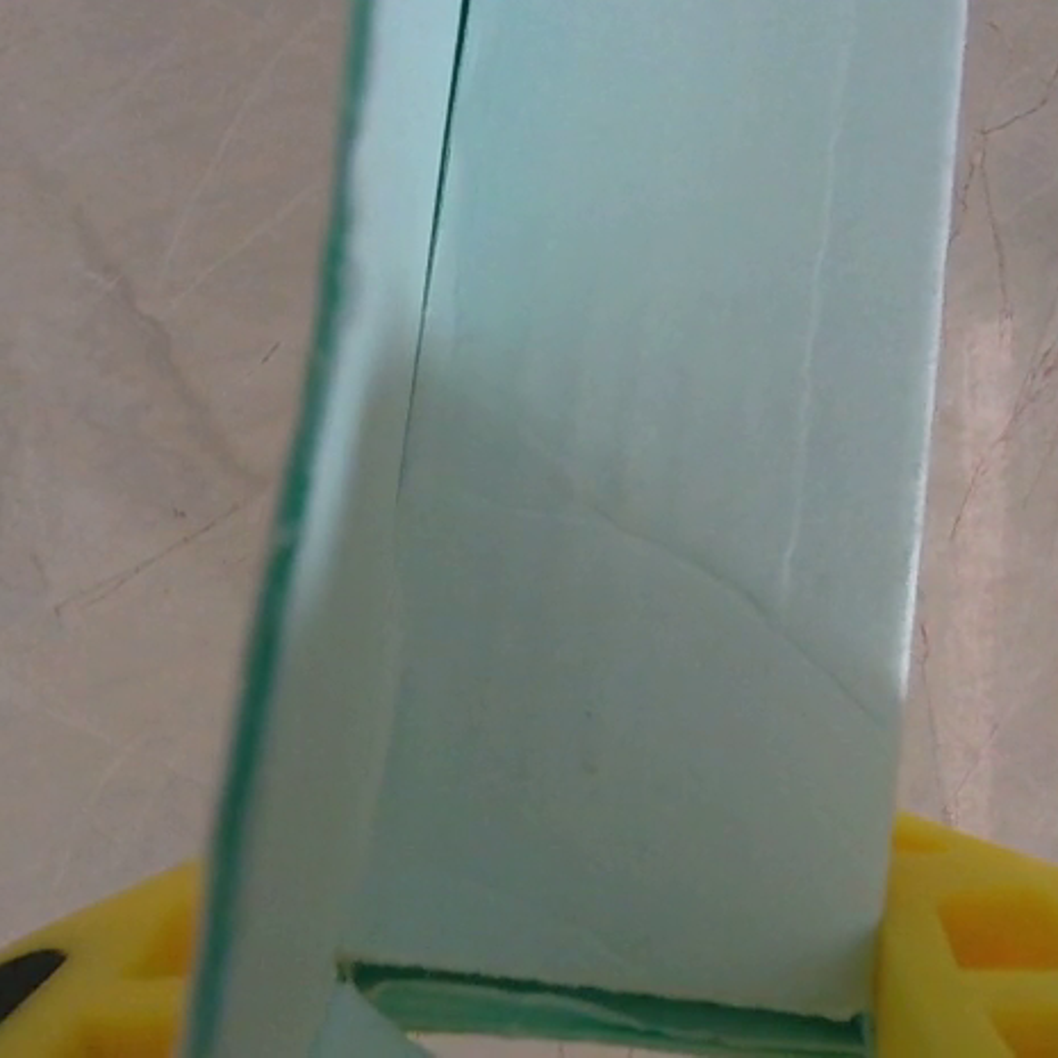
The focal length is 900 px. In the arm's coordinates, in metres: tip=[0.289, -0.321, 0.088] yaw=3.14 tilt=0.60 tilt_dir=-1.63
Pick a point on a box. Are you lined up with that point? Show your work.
Box: pixel (660, 422)
Spot straight below the gripper: (608, 852)
Offset right in the picture: about 0.003 m
Offset up in the picture: about 0.038 m
Picture right, in the arm's axes = (cos(yaw), sin(yaw)) = (cos(3.14), sin(3.14)) = (-1.000, 0.002)
Picture up, in the arm's axes = (-sin(yaw), cos(yaw)) = (-0.002, -1.000)
Move = offset right * picture right + offset up * picture up = 0.003 * (-1.000, 0.002) + 0.038 * (-0.002, -1.000) = (-0.003, -0.038) m
New position = tip + move = (0.289, -0.321) + (-0.003, -0.038) = (0.286, -0.359) m
Distance to move = sqrt((-0.003)^2 + (-0.038)^2) = 0.038 m
Lined up (within 0.02 m)? 0.038 >= 0.02, so no
